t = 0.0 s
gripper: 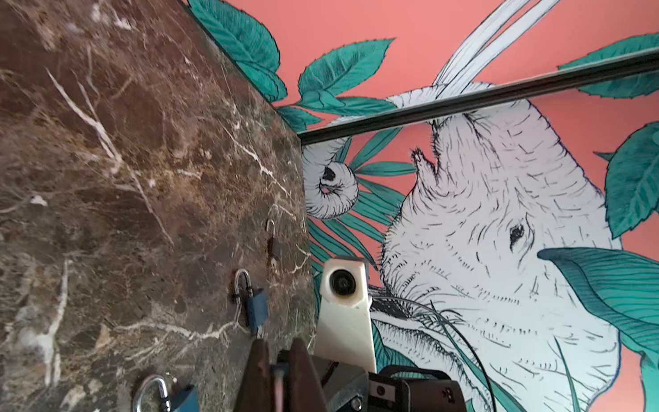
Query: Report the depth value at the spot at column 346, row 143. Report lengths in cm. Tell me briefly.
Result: Depth: 88.2 cm.
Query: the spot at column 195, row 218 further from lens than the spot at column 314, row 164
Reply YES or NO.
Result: NO
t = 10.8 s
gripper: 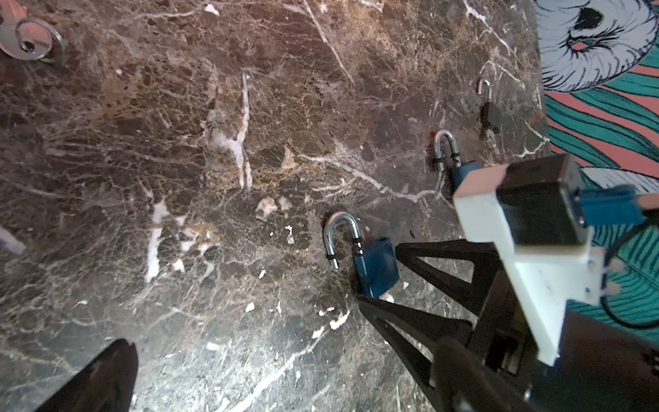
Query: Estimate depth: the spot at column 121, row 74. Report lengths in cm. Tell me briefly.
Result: Approximately 13.7 cm.
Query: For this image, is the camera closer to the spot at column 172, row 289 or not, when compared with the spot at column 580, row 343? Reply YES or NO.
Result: YES
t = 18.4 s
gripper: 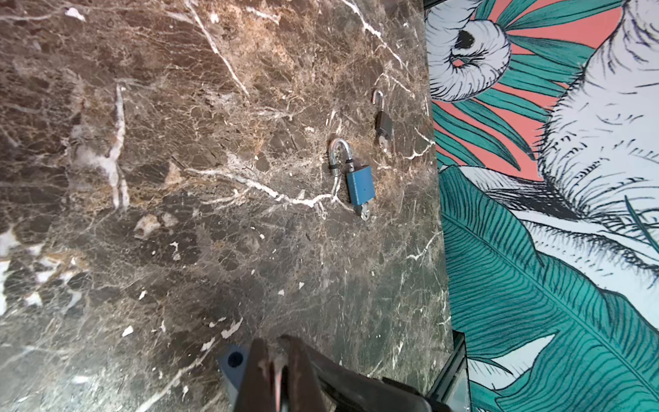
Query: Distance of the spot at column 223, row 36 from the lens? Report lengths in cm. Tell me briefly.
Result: The spot at column 223, row 36 sits about 22.8 cm away.
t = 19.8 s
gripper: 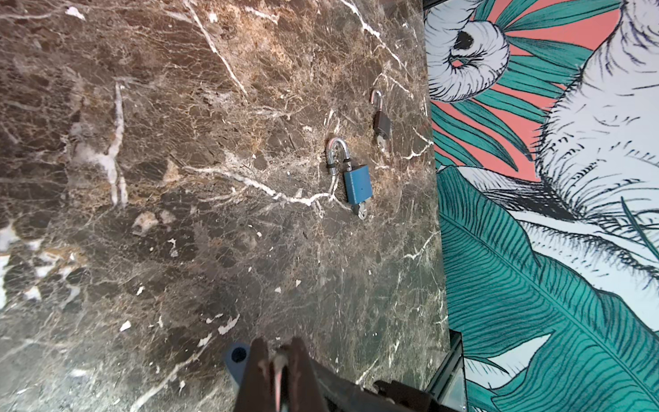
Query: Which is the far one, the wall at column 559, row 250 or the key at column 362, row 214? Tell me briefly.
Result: I'd go with the wall.
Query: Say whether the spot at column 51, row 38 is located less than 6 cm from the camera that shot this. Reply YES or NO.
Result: NO
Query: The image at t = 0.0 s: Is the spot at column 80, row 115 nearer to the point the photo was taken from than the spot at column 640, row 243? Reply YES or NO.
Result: YES
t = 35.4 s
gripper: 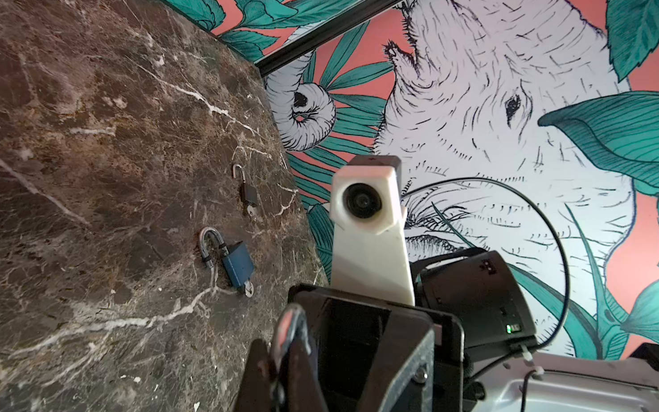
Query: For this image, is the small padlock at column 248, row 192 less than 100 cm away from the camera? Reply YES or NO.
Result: YES
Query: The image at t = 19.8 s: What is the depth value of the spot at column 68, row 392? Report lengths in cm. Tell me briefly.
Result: Close to 14.8 cm.
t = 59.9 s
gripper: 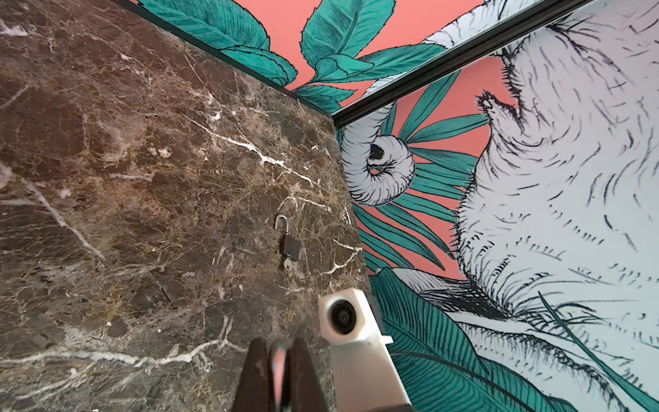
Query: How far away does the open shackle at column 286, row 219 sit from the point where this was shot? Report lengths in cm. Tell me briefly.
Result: Estimated at 47.8 cm.
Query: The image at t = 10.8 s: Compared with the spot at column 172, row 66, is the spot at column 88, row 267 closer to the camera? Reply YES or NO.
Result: YES
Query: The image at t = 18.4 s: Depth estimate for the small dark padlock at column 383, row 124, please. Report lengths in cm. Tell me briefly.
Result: Its depth is about 44.9 cm.
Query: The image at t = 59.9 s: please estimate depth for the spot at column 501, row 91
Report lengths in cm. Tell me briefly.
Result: Roughly 63.3 cm from the viewpoint.
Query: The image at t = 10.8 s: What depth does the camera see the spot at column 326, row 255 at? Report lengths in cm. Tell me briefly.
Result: The spot at column 326, row 255 sits about 23.1 cm away.
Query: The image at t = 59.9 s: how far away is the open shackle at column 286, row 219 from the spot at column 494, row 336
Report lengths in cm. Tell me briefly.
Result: My estimate is 44.4 cm.
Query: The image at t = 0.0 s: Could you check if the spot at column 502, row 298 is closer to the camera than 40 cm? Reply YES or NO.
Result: NO
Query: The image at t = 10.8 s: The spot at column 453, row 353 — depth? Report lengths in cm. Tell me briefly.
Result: Maybe 9.8 cm.
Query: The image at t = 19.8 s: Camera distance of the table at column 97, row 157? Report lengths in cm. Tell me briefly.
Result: That's 15.7 cm.
